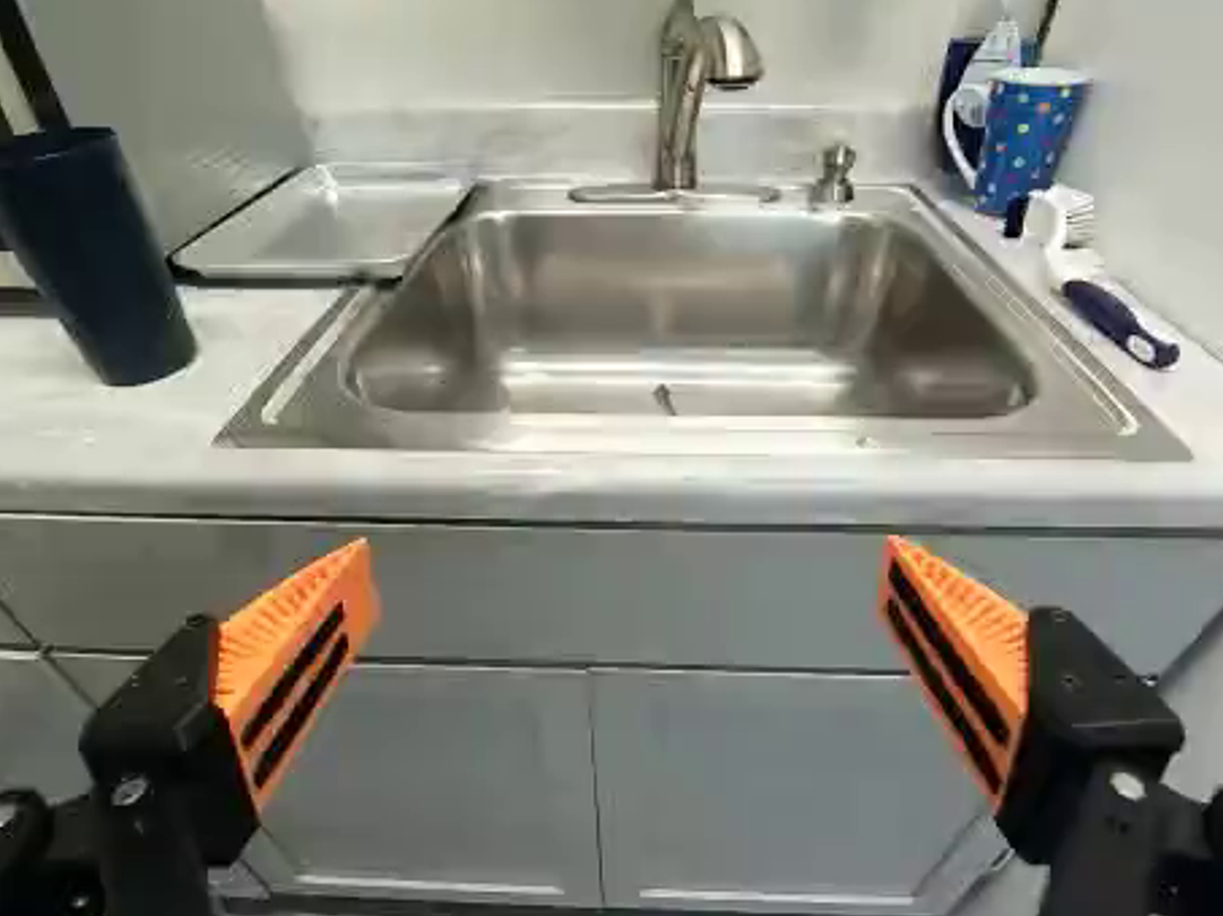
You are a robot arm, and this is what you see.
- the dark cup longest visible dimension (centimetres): 17
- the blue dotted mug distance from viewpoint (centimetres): 63
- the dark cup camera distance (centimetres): 39
